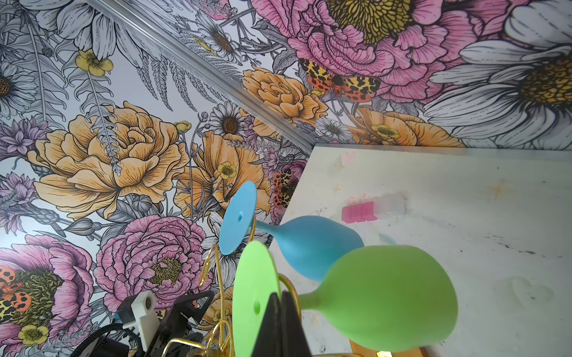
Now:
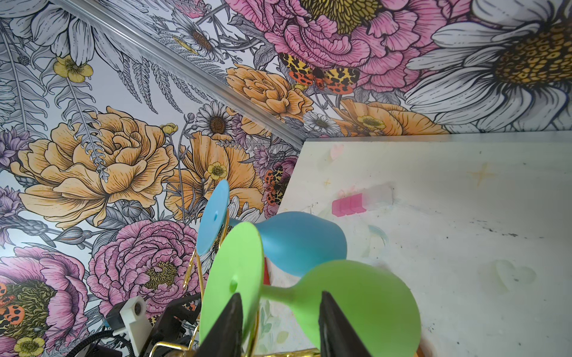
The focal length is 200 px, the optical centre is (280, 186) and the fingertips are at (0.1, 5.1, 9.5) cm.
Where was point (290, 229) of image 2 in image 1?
[308, 232]
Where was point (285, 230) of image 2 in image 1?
[303, 232]
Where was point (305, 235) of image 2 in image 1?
[322, 240]
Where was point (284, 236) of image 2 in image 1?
[302, 239]
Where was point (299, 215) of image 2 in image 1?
[317, 219]
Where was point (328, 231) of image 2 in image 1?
[346, 237]
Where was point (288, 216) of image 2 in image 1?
[306, 219]
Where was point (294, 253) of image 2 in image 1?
[311, 257]
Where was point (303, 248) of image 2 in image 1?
[320, 254]
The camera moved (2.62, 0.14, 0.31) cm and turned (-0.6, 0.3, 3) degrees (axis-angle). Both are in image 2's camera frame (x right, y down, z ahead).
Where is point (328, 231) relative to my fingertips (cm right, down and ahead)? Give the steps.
Same point in image 1: (346, 237)
Lens distortion: small
Corrected for the turn = (346, 237) rotated by (0.6, -0.3, -3) degrees = (347, 231)
Disparity in x = 347 - 328 = 19 px
Pixels from centre = 347 - 280 = 67 px
Depth = (focal length * move right - pixels from centre * move ahead) / disparity = (200 * 2.62 - 67 * 0.31) / 19 = (524 - 20.77) / 19 = 503.23 / 19 = 26.5 cm
Right of the camera: about 6.4 cm
Down from the camera: about 5.6 cm
From the fingertips = (right, down, depth) - fingertips = (6.4, 5.6, 26.5) - (0.1, 5.1, 9.5) = (6.3, 0.5, 17.0) cm
Would the fingertips close on that exact spot? no
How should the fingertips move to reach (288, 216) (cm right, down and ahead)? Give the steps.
Same point in image 1: (306, 219)
Lens distortion: small
Corrected for the turn = (306, 219) rotated by (0.6, -0.3, -3) degrees = (307, 215)
Disparity in x = 307 - 288 = 19 px
Pixels from centre = 307 - 280 = 27 px
Depth = (focal length * move right - pixels from centre * move ahead) / disparity = (200 * 2.62 - 27 * 0.31) / 19 = (524 - 8.37) / 19 = 515.63 / 19 = 27.1 cm
Right of the camera: about 1.0 cm
Down from the camera: about 3.8 cm
From the fingertips = (right, down, depth) - fingertips = (1.0, 3.8, 27.1) - (0.1, 5.1, 9.5) = (0.9, -1.3, 17.6) cm
Would the fingertips close on that exact spot? no
